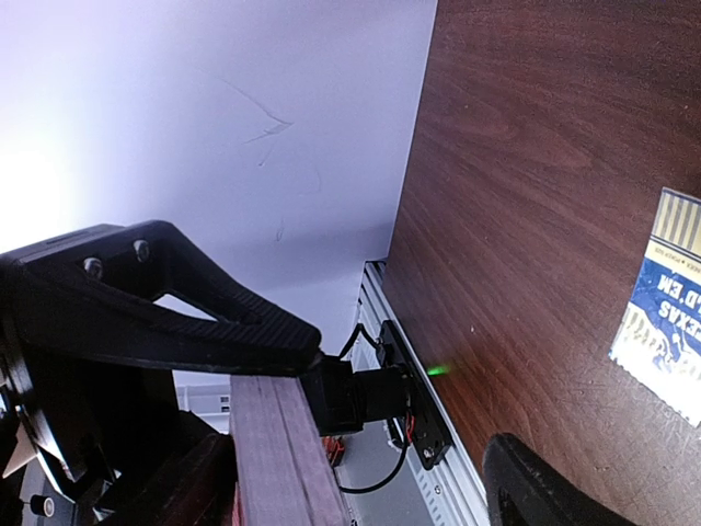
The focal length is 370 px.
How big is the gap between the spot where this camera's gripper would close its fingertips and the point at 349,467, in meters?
0.725

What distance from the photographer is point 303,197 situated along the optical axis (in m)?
0.502

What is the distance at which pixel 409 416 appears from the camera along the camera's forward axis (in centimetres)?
40.9

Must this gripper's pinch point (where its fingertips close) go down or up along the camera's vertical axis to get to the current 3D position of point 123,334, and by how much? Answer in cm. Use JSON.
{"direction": "up", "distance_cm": 3.7}

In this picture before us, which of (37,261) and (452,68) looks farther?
(452,68)

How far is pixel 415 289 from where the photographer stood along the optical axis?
0.426 metres

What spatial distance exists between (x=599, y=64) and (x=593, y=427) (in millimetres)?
222

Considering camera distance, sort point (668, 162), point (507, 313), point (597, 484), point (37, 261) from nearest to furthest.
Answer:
point (37, 261) → point (668, 162) → point (597, 484) → point (507, 313)

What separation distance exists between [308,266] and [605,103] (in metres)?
0.467

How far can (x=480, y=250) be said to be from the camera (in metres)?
0.306

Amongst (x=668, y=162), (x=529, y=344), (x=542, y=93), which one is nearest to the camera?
(x=668, y=162)

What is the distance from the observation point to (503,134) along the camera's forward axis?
267mm

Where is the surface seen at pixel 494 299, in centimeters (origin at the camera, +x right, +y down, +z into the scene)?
(11.2, 3.2, 28.7)

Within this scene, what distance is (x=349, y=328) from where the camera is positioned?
2.187 feet

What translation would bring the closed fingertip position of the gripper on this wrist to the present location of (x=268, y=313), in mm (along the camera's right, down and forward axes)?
(-25, -40, 4)

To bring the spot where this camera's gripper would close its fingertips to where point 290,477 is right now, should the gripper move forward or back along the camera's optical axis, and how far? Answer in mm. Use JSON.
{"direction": "back", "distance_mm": 39}

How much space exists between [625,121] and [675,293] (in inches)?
3.90

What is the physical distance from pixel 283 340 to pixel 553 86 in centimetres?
23.8

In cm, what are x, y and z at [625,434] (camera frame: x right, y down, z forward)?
(15.4, 10.0, 15.7)

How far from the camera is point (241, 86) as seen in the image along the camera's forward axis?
0.398 meters

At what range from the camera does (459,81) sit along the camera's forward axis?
0.318 m

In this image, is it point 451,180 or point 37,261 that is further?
point 451,180

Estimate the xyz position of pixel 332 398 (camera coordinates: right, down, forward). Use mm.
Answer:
(-24, 142, 365)

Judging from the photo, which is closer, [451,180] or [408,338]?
[451,180]

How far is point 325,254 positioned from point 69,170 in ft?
1.308

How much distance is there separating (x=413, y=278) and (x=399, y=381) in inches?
4.77

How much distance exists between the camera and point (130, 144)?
397 mm
